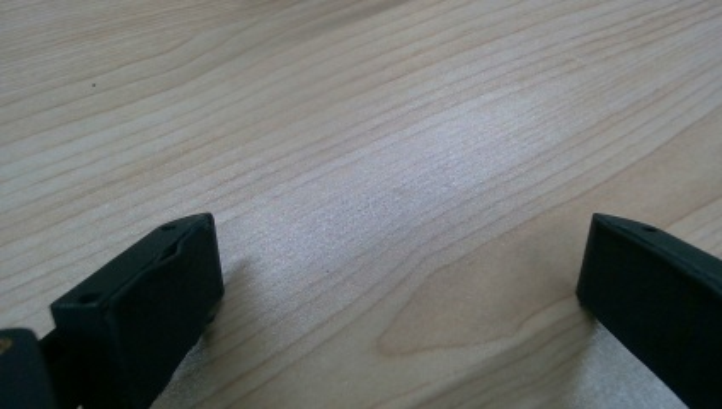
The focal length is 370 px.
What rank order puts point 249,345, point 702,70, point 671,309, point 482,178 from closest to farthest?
1. point 671,309
2. point 249,345
3. point 482,178
4. point 702,70

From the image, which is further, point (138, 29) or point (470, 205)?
point (138, 29)

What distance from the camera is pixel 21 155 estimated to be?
117 mm

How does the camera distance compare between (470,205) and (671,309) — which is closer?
(671,309)

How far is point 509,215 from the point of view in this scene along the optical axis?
108mm

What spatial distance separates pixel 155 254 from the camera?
0.066 meters

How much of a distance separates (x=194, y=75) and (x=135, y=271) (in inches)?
3.71

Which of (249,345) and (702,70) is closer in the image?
(249,345)

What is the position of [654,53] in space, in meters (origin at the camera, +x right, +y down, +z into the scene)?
(0.112, -0.057, 0.139)

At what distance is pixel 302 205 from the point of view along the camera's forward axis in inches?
4.31

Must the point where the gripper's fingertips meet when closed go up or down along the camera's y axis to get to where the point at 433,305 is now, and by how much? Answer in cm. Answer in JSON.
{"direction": "down", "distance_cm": 2.0}

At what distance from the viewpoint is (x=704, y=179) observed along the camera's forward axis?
4.50 inches

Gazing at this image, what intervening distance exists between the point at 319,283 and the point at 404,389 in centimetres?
3.3

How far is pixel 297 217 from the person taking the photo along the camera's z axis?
0.354 feet

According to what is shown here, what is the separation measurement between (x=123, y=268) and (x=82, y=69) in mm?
112

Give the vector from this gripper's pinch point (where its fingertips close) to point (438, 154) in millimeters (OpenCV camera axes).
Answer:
(15, -23, 6)

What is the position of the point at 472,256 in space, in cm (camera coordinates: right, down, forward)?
(3.2, 1.5, 10.3)

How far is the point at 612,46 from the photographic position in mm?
140

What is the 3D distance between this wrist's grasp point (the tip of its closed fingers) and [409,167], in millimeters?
19

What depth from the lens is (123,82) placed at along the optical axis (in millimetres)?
131

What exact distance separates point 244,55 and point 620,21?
149 millimetres

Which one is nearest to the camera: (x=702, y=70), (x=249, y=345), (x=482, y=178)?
(x=249, y=345)

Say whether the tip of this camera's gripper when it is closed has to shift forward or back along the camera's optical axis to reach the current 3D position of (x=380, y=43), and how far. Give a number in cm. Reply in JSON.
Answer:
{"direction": "forward", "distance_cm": 2.8}

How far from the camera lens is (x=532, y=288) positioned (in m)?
0.099

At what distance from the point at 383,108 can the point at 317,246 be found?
0.054 metres

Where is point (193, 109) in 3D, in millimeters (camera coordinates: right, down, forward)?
(-57, -32, 126)
